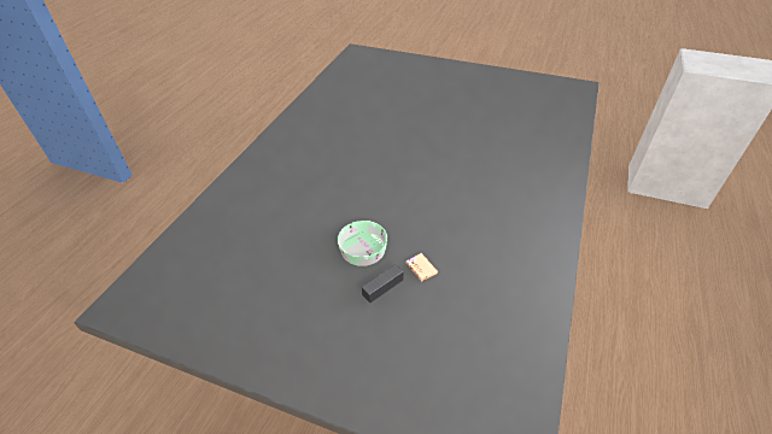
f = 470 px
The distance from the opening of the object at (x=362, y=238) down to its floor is 3 centimeters.
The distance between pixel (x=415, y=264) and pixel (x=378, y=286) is 10 centimeters.
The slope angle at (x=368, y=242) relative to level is 0 deg.
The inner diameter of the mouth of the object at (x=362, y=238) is 10 centimeters.
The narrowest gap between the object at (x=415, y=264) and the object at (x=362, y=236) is 5 centimeters.
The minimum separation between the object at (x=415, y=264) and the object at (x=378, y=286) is 3 centimeters.
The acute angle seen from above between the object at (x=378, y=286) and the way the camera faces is 51 deg.
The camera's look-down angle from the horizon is 44 deg.
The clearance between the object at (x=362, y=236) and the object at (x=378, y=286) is 4 centimeters.
